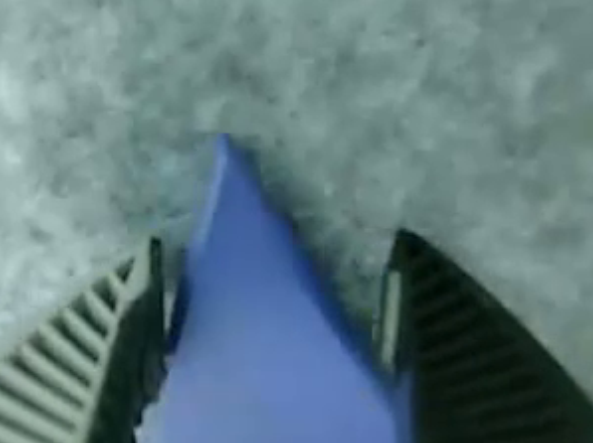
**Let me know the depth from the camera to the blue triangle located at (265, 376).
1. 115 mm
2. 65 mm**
1

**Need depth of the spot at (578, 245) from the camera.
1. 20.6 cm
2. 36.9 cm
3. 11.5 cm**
3

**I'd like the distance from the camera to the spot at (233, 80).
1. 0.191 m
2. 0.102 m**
2

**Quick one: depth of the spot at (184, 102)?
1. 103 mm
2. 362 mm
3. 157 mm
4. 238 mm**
1

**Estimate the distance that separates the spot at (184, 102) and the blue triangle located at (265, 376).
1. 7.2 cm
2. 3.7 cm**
2

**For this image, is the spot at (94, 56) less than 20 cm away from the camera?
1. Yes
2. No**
1

